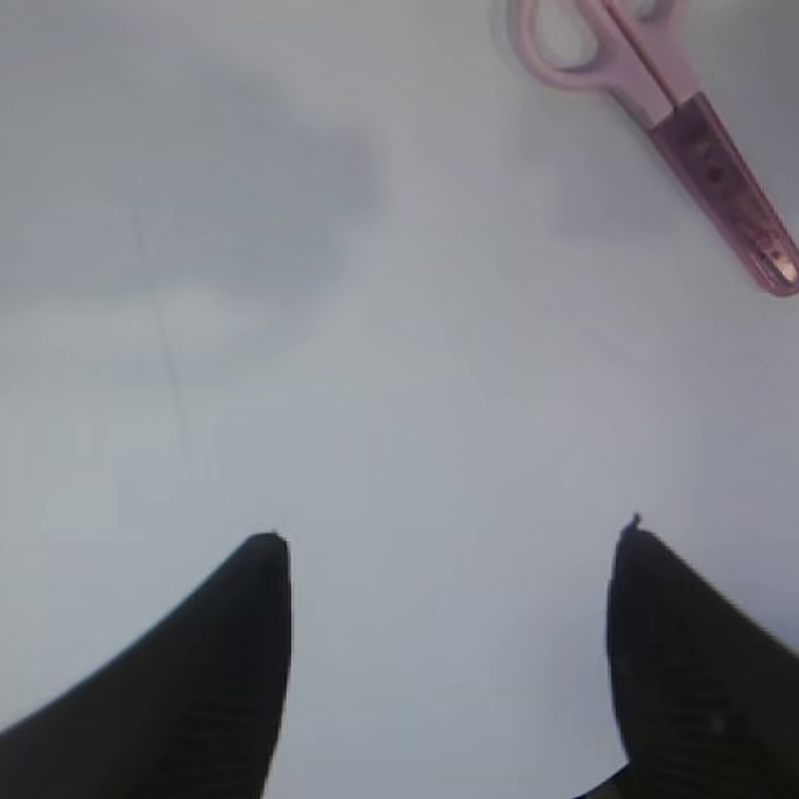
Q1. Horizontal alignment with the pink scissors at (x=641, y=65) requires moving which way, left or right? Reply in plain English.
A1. In this image, the pink scissors at (x=641, y=65) sits on the gripper's right.

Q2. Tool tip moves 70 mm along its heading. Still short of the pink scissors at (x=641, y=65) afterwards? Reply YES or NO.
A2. YES.

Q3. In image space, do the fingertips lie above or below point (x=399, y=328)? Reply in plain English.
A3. In the 2D image, the fingertips are below point (x=399, y=328).

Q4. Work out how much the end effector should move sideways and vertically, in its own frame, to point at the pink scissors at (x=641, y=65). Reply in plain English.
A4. To center the pink scissors at (x=641, y=65) on the tool axis, the gripper moves 55 mm to the right and 70 mm up.

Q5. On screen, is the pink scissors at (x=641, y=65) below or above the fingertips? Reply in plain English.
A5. In the picture, the pink scissors at (x=641, y=65) is above the fingertips.

